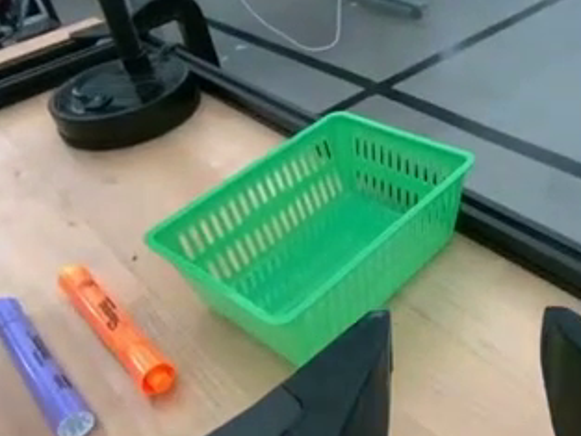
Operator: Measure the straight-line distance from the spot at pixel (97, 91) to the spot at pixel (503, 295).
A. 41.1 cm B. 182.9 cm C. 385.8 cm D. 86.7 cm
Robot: A.
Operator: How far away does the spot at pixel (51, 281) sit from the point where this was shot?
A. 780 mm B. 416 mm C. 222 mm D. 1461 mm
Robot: B.
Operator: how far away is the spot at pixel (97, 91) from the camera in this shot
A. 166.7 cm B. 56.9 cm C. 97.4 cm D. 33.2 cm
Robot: B.
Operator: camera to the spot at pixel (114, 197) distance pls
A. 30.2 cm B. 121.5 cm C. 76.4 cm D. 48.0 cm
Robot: D.
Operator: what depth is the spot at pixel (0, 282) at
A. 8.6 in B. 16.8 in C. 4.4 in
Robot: B.
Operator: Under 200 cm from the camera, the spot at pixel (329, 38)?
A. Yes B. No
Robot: B.
